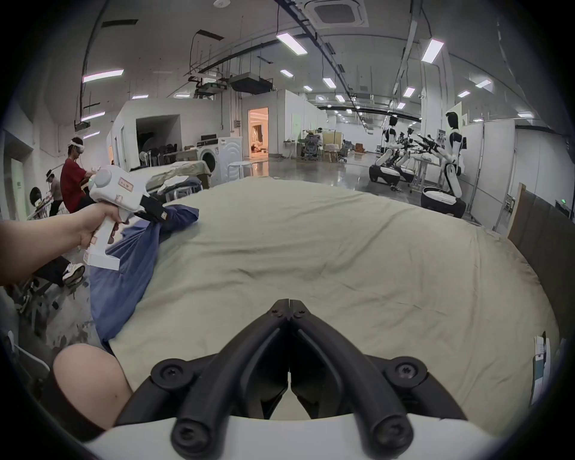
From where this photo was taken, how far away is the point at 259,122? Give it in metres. It's roughly 7.055 m from the lens.
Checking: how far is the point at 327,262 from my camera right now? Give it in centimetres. 37.7 cm, roughly.
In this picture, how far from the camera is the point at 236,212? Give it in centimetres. About 63.1 cm.
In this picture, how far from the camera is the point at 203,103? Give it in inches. The camera is 216.9 in from the point at 203,103.
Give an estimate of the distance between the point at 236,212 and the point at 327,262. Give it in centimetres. They're about 40.7 cm apart.
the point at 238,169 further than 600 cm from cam No
